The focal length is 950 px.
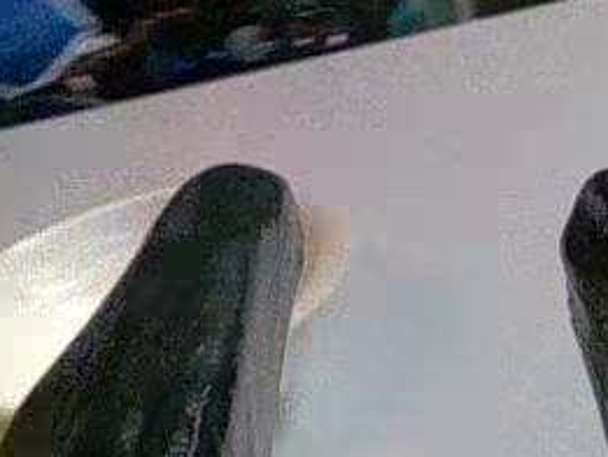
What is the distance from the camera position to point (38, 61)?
2.969 feet

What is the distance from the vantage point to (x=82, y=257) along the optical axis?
16.96 inches

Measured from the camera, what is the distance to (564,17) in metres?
0.796

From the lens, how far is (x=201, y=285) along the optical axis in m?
0.075

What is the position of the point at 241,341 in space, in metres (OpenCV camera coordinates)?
(-0.005, 0.008, 0.072)

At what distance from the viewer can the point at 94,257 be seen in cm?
43.2

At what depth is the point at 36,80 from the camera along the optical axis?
90.7 cm

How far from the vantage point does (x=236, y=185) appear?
9.1cm

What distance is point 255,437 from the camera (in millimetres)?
77

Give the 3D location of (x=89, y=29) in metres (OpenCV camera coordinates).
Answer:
(-0.208, -0.193, 0.925)

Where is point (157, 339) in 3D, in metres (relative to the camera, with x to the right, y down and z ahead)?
(-0.010, 0.008, 0.070)

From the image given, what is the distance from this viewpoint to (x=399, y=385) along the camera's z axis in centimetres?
37.7
